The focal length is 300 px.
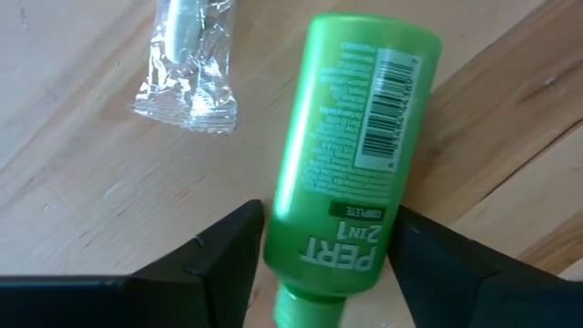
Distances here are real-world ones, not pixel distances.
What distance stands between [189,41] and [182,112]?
2.3 centimetres

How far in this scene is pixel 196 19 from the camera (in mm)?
93

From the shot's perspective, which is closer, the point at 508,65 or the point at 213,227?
the point at 213,227

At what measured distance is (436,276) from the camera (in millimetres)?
69

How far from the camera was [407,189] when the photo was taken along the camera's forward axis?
0.358 ft

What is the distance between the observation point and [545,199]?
11.1 cm

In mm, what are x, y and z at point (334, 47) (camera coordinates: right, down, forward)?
(11, -31, 77)

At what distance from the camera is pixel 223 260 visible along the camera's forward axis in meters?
0.07

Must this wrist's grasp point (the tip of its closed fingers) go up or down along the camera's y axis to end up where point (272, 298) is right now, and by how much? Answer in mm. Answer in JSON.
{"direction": "down", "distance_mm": 33}

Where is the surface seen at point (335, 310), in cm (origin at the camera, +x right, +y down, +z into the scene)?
(1.4, 4.6, 9.4)

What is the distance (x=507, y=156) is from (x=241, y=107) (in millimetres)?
99

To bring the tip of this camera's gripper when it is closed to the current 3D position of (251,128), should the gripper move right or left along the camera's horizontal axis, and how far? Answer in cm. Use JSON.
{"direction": "left", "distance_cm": 2.5}

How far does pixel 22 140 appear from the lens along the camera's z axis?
0.340 ft

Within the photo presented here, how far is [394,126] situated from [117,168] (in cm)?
9.5

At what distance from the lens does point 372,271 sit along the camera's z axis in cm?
8.8

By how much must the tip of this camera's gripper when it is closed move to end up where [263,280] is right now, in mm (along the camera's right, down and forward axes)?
(-22, 25, 5)

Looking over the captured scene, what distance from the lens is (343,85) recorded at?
0.08 m

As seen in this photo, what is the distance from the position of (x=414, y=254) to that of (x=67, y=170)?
12.0 cm

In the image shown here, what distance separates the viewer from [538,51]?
0.10 m

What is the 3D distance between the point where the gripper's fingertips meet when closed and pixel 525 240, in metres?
0.08

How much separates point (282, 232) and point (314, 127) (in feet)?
0.11

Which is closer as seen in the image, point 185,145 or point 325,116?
point 325,116

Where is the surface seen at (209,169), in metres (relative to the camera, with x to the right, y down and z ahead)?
(-0.030, 0.001, 0.107)

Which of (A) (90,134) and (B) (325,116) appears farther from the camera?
(A) (90,134)

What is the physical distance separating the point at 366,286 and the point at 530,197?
0.248ft
